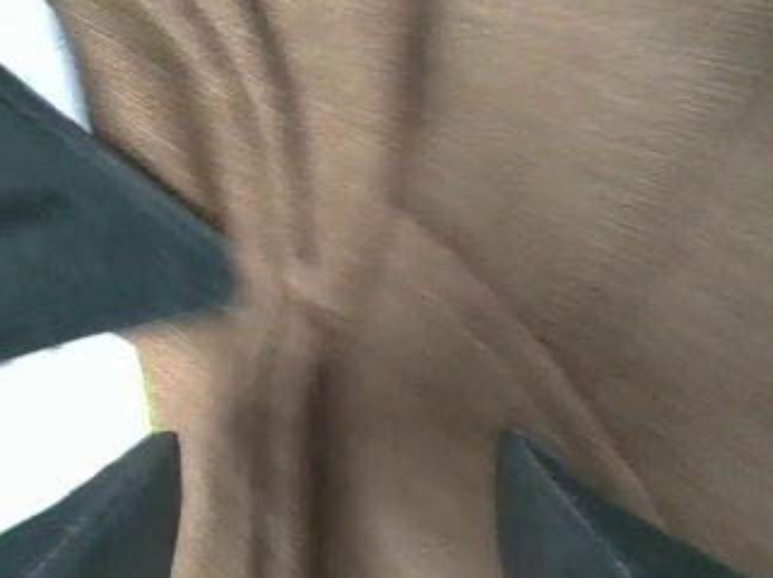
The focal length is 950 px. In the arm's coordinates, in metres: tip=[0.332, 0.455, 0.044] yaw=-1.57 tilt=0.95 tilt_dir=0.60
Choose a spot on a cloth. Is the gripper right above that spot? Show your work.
Cloth: at (636, 107)
Spot straight below the gripper: (421, 427)
Offset right in the image ≈ 0.037 m
Offset up in the image ≈ 0.053 m
Image right, in the arm's axes = (cos(yaw), sin(yaw)) = (cos(-1.57), sin(-1.57)) = (0.001, -1.000)
Image up, in the arm's axes = (-sin(yaw), cos(yaw)) = (1.000, 0.001)
Move = offset right * image right + offset up * image up = 0.037 * (0.001, -1.000) + 0.053 * (1.000, 0.001) = (0.053, -0.037) m
New position = tip + move = (0.332, 0.455) + (0.053, -0.037) = (0.385, 0.418) m
Length of the move = sqrt(0.053^2 + (-0.037)^2) = 0.065 m
Lined up (within 0.02 m)? 0.065 >= 0.02, so no
